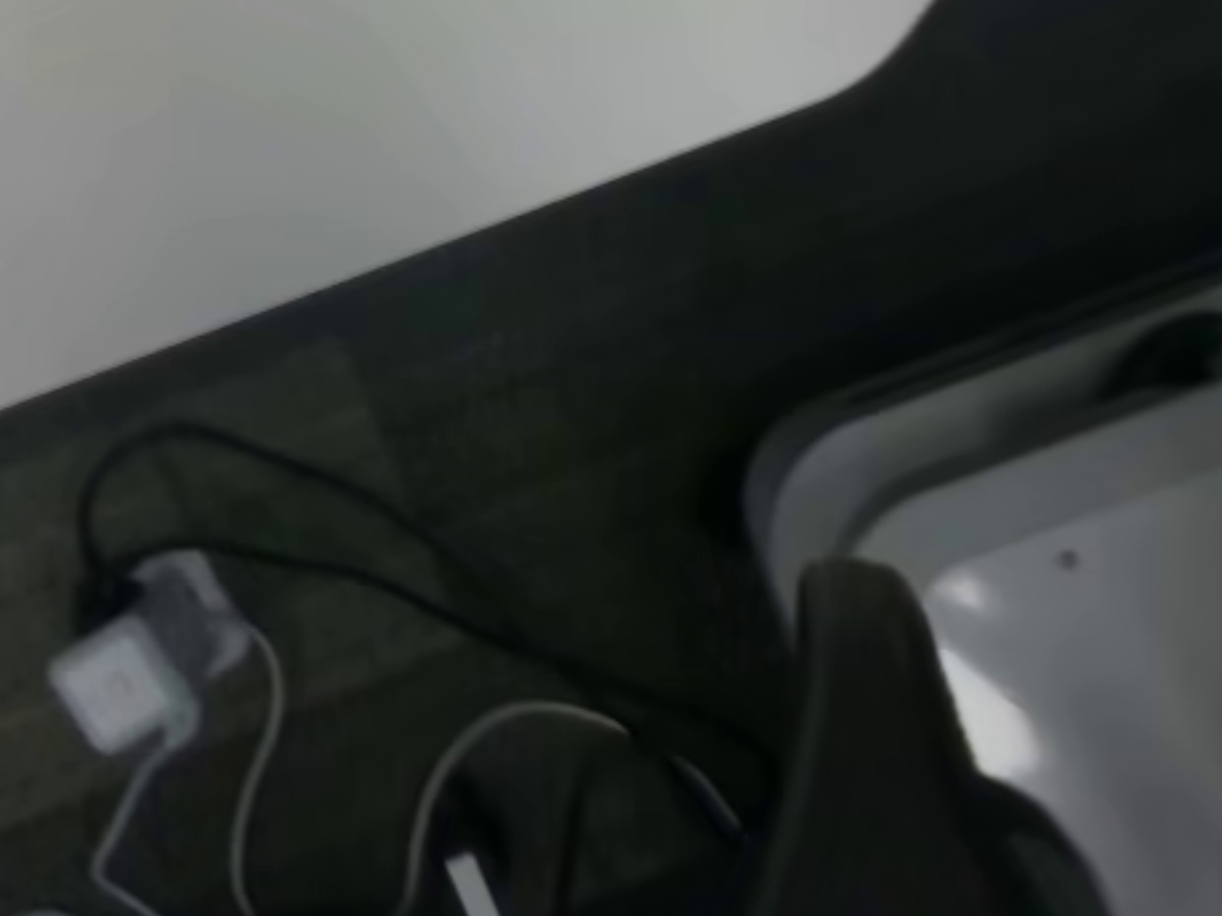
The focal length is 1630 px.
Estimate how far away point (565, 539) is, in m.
1.274
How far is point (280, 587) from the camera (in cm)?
126.4
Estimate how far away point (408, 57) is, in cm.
41.6
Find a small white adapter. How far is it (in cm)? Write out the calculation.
Position in the image: (131, 680)
Opposite edges: (85, 738), (222, 593)
Span in pixels = sqrt((222 - 85)**2 + (738 - 593)**2) = 199 px
Physical span ~ 14.6 cm
Depth = focal length * physical span / span in pixels = 1630 * 14.6 / 199 = 119.6 cm
